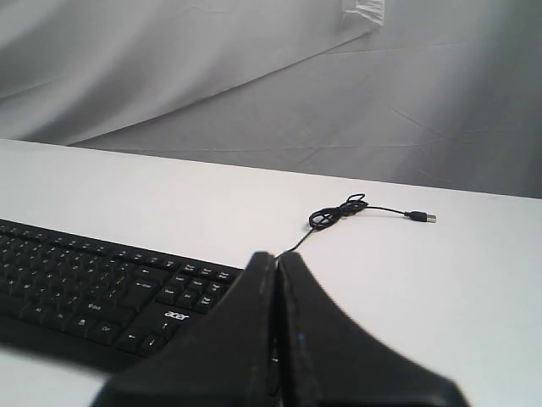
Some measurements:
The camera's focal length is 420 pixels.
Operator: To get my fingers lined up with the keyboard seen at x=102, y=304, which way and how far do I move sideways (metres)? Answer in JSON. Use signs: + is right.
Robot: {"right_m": -0.150}
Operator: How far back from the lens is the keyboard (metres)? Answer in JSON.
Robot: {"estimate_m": 0.379}
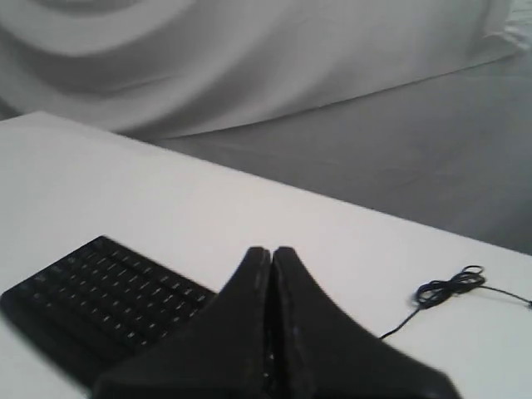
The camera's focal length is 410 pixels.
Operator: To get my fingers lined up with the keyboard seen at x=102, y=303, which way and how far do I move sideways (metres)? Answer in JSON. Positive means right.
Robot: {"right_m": -0.174}
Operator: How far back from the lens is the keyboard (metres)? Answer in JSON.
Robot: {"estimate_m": 0.445}
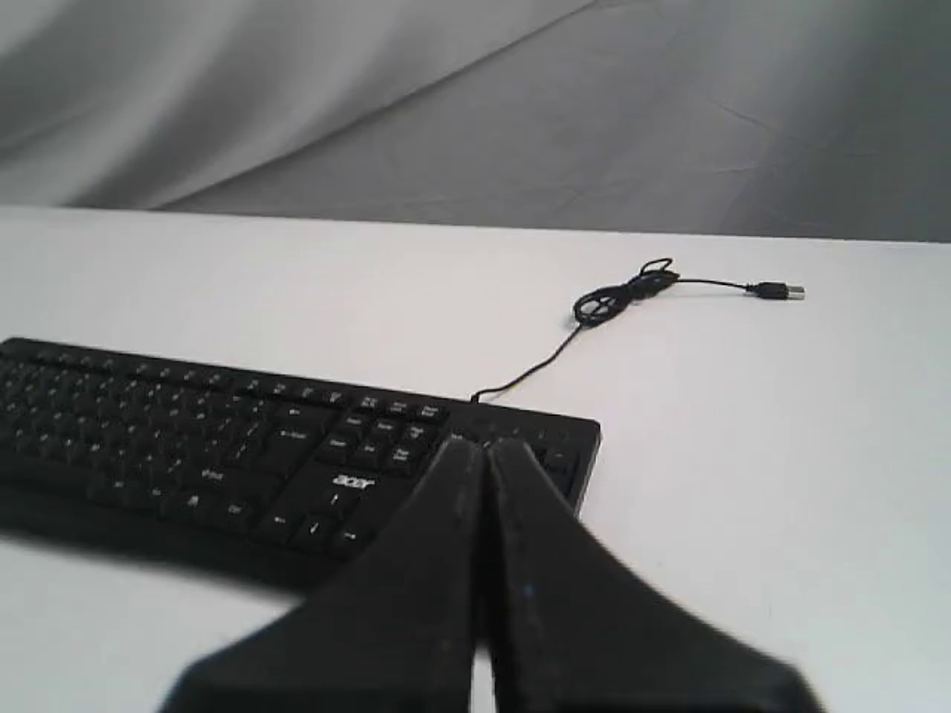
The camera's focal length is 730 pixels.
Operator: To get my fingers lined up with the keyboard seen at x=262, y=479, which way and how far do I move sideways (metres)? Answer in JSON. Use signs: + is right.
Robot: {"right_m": -0.108}
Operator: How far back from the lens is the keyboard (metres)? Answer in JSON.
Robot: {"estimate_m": 0.379}
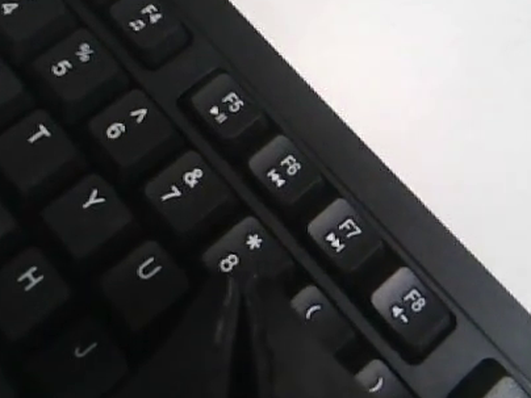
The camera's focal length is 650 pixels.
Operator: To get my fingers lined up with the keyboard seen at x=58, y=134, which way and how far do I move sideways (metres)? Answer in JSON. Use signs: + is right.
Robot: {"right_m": -0.038}
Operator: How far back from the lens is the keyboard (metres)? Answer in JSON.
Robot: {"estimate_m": 0.139}
